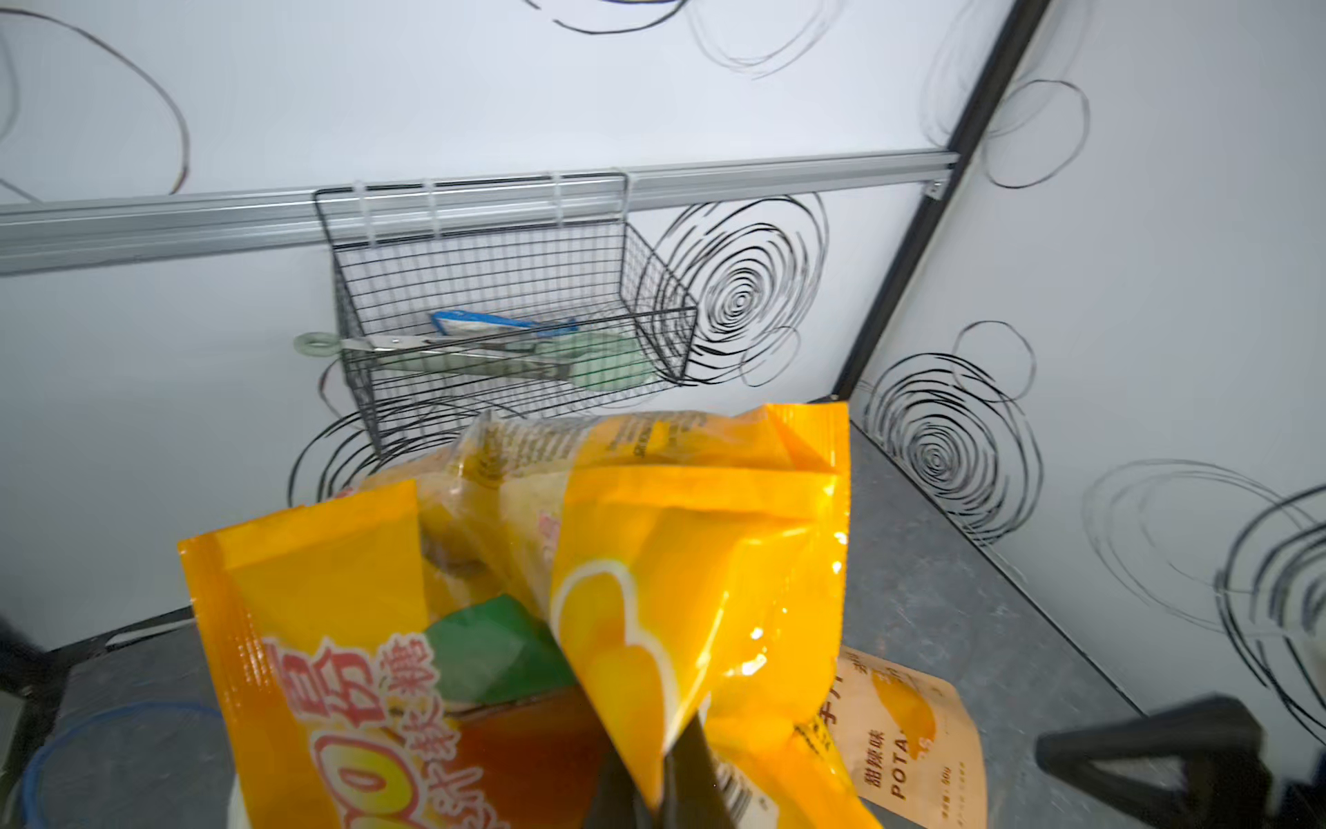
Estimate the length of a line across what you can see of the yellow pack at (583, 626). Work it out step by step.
Real span ~ 13.5 cm
Opposite edges: (204, 643), (840, 615)
Span in pixels = sqrt((840 - 204)**2 + (643 - 615)**2) = 637 px
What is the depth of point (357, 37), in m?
0.330
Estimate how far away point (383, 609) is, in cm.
9.1
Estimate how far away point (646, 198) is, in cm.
48.3
